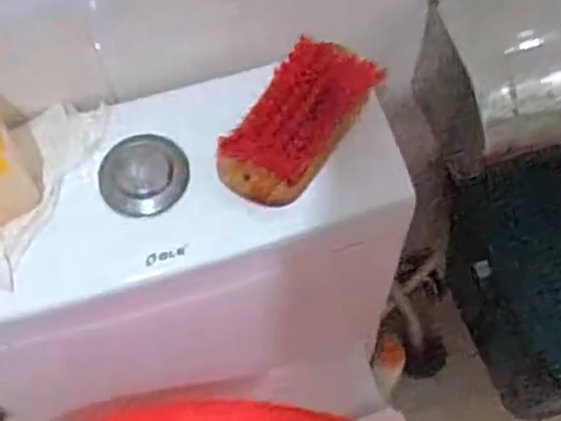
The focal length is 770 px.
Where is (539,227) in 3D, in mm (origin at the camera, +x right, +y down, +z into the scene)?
(269, 18, 796)

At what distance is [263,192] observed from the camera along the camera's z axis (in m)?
0.49

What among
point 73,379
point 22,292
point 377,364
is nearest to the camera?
point 22,292

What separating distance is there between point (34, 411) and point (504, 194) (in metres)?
0.51

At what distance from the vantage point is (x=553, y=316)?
0.80 metres

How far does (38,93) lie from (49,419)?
0.32m

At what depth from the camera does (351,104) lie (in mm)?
490

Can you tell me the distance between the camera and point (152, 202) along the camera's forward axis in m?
0.51

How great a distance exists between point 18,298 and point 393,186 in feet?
0.83

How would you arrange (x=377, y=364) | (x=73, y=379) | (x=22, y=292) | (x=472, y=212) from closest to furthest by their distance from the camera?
(x=22, y=292)
(x=73, y=379)
(x=472, y=212)
(x=377, y=364)

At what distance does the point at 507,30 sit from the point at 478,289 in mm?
394

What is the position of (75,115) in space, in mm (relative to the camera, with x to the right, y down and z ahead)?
(-139, -64, 527)

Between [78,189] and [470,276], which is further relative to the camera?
[470,276]

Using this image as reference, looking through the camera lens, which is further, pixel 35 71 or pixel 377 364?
pixel 377 364

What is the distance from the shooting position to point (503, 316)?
85.2 centimetres

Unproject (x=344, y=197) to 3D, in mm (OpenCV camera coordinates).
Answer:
(43, -8, 519)

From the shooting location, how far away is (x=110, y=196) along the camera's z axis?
0.51 metres

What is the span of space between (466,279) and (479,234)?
6.3 centimetres

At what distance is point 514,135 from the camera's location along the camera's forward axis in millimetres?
544

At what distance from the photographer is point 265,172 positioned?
19.21 inches

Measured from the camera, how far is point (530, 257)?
811mm

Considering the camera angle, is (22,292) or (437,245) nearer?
(22,292)

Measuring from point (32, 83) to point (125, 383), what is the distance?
0.31 meters
